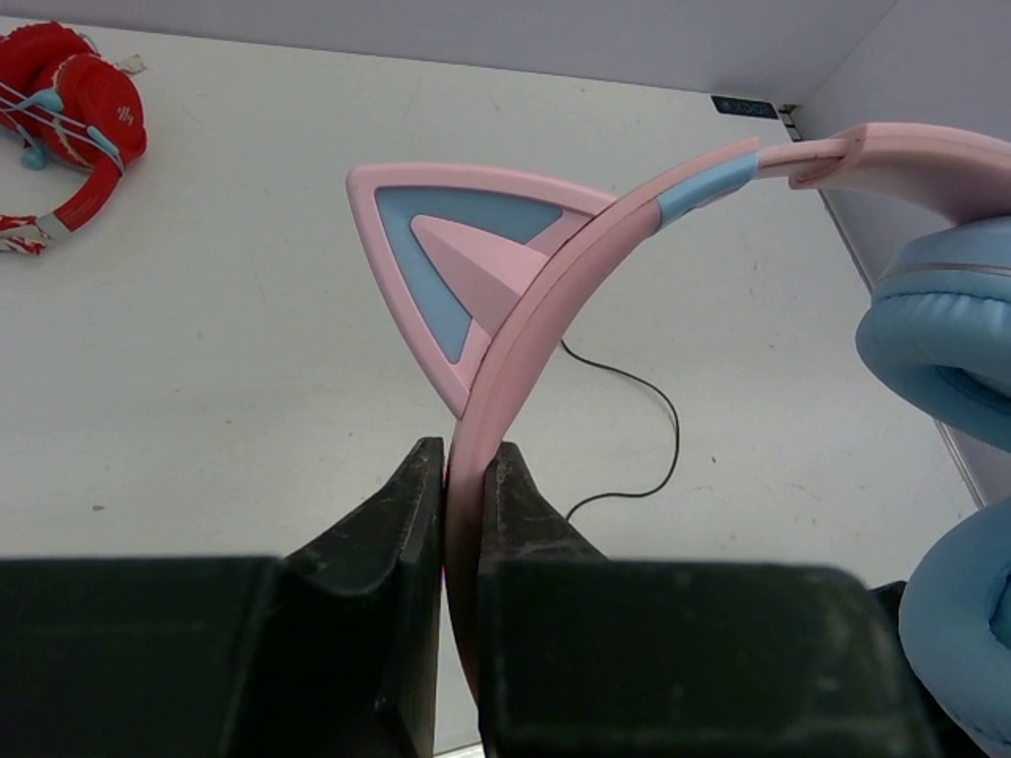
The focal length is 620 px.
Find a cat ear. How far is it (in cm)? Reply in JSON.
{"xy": [458, 237], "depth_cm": 12.0}
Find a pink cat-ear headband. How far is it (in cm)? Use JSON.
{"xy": [485, 256], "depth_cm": 12.0}
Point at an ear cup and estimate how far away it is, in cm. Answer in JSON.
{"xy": [935, 327], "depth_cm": 13.6}
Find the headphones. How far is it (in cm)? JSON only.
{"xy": [71, 106], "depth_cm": 48.8}
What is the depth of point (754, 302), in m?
0.715
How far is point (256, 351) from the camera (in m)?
0.520
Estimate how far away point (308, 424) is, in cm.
50.7
